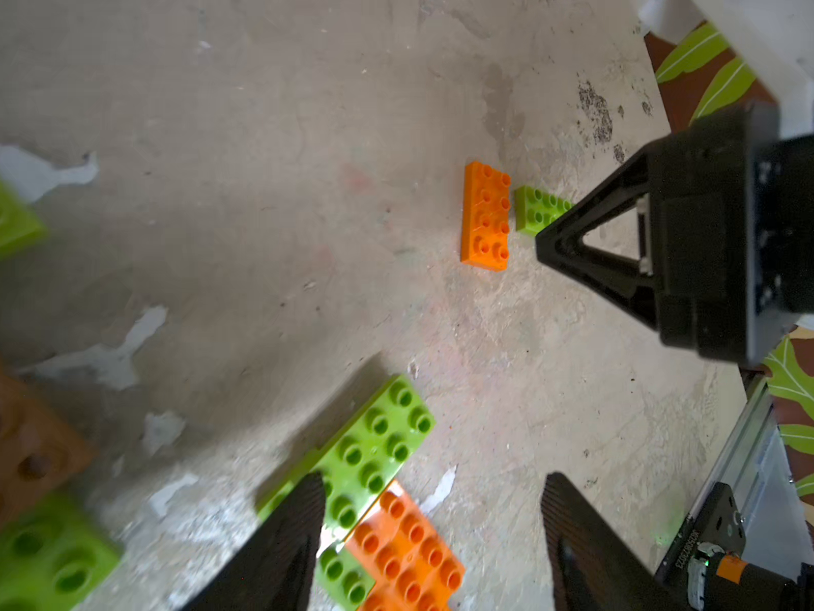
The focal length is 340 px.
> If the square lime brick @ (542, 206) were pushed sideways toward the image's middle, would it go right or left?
left
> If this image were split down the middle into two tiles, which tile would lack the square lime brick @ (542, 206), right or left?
left
